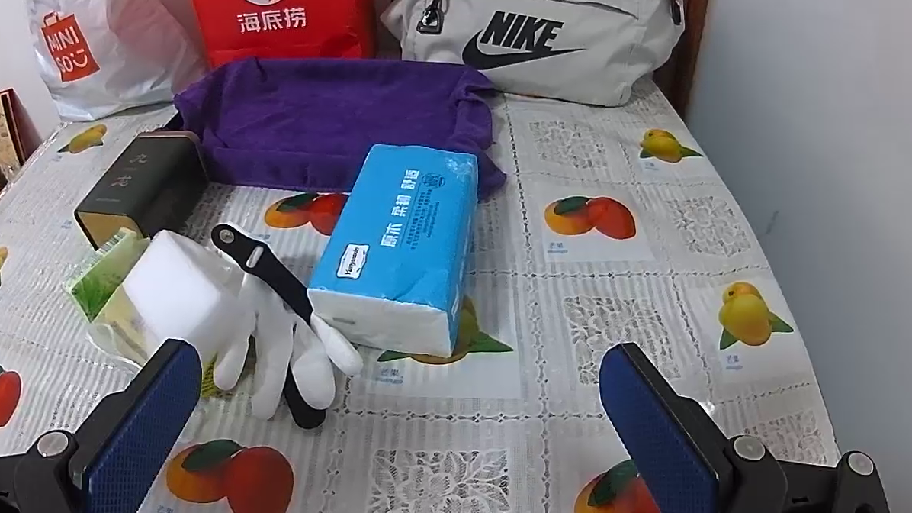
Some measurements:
How broad is the blue tissue pack?
Approx. 9.2 cm
Let me know the depth of the black strap.
Approx. 31.0 cm
how far is the white glove @ column 287, row 354 from the black strap @ column 292, row 291 in real life
Approx. 4.5 cm
